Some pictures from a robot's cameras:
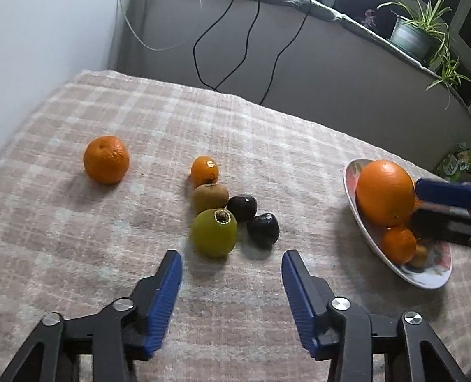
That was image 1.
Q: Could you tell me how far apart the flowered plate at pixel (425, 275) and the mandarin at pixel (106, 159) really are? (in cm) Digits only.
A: 31.5
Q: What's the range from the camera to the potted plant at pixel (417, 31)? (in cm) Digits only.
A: 50.0
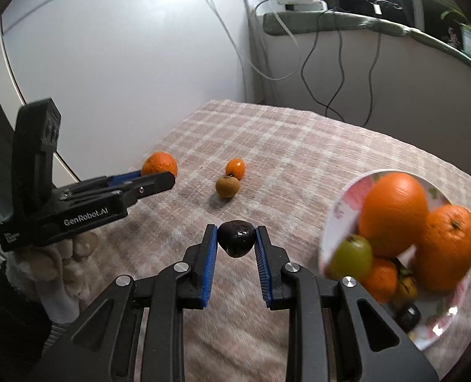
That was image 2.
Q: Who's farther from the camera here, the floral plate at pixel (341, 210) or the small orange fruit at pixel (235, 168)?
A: small orange fruit
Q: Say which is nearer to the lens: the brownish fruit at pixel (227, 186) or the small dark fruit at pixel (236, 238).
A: small dark fruit
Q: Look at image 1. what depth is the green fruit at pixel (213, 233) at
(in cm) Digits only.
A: 16.5
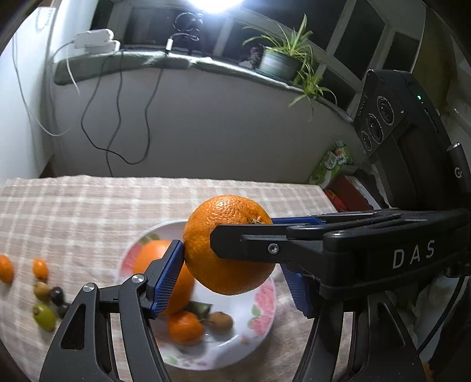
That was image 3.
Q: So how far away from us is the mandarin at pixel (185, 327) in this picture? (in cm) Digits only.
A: 13.0
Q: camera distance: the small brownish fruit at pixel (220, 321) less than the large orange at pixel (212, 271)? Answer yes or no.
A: no
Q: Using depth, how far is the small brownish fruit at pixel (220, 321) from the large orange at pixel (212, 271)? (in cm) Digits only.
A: 9.8
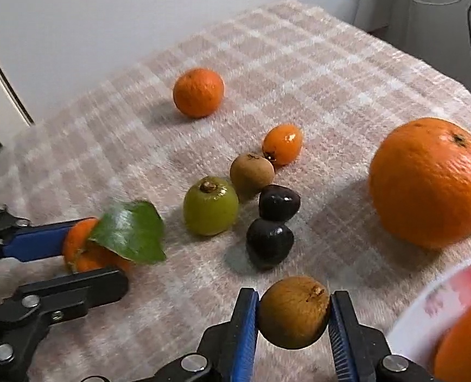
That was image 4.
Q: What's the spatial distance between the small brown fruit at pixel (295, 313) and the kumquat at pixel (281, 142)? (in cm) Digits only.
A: 12.9
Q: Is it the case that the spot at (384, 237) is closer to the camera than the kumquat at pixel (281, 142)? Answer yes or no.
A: yes
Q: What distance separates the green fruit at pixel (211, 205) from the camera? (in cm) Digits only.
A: 18.2
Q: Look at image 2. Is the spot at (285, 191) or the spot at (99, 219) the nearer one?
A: spot at (99, 219)
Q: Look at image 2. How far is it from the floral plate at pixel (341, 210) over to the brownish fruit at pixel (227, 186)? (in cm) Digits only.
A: 12.3
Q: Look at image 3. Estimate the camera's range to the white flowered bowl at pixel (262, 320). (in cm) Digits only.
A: 16.5
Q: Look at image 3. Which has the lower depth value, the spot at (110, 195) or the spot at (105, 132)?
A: spot at (110, 195)
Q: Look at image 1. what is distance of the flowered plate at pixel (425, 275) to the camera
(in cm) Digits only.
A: 19.7
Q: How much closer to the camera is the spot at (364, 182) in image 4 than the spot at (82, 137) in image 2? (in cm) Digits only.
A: 4.6
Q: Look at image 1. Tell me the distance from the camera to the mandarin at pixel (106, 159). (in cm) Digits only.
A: 17.3
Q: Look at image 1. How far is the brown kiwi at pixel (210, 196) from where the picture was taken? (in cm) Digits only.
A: 19.2
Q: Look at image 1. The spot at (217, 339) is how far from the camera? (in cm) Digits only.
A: 13.5
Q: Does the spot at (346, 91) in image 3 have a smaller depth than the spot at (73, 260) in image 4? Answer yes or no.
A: no
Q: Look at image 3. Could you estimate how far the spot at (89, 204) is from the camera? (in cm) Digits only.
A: 21.9
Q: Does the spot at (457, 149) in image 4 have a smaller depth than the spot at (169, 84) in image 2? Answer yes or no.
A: yes
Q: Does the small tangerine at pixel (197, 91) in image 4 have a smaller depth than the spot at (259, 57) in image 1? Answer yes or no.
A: yes
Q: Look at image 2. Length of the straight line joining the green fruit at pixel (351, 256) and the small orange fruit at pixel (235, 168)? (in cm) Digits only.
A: 16.6
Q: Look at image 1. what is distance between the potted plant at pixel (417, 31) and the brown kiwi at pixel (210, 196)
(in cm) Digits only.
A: 81.0
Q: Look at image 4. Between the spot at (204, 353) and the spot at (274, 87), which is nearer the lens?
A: spot at (204, 353)
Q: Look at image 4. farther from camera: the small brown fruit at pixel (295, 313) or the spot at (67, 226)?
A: spot at (67, 226)
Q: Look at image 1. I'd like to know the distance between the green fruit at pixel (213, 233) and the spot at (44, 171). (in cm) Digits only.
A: 15.7
